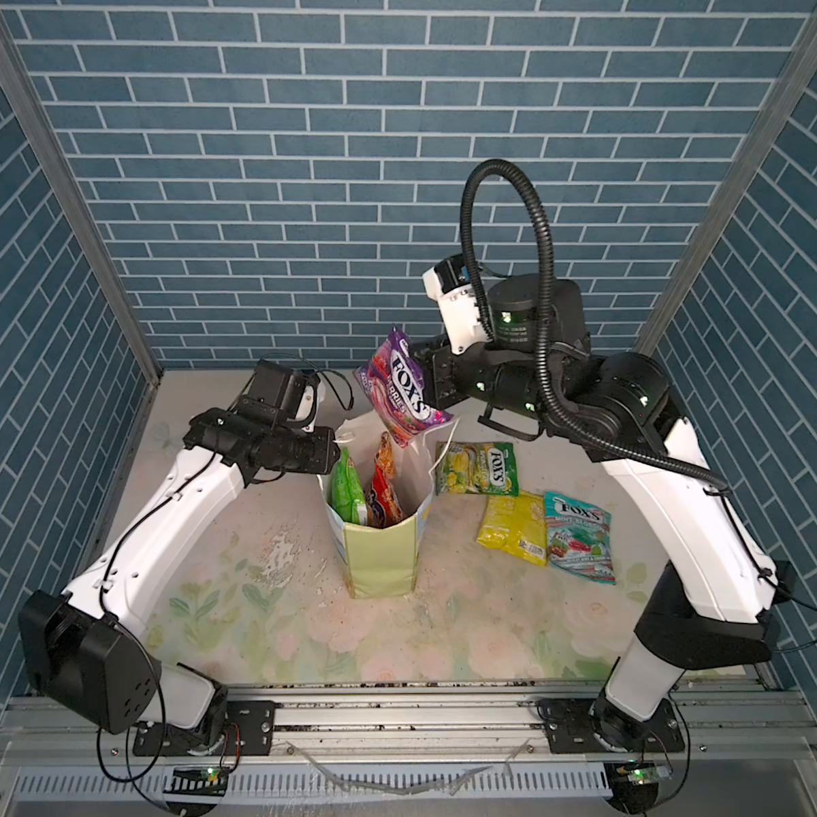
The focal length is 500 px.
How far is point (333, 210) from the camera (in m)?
0.948
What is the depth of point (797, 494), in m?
0.785
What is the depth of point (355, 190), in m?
0.916
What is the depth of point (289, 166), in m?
0.885
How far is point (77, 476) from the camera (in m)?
0.957
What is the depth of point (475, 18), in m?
0.724
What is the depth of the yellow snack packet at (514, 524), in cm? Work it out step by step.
Opposite edges: (480, 518), (548, 530)
True size ~ 12.6 cm
Size in pixels = sqrt((548 - 480)**2 + (530 - 518)**2) = 69 px
Distance from the camera = focal length * true size / size in pixels = 500 * 12.6 / 69 = 91.3 cm
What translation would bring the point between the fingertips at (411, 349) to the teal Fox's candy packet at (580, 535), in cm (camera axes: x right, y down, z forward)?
32.8, 29.6, 30.7
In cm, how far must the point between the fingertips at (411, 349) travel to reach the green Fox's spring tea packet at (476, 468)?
47.7
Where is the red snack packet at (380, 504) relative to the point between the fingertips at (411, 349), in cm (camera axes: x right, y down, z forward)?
-3.3, 23.1, 25.3
